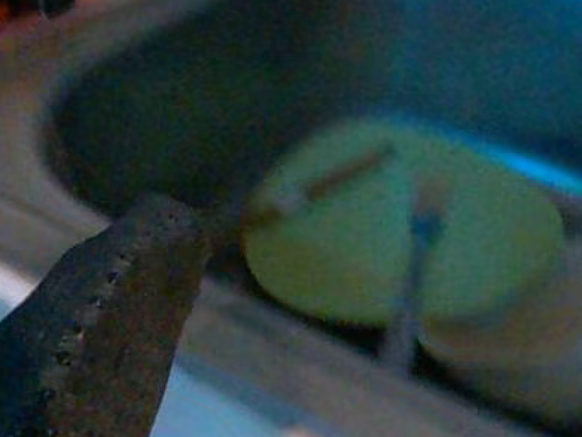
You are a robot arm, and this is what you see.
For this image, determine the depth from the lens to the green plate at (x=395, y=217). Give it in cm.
44.1 cm
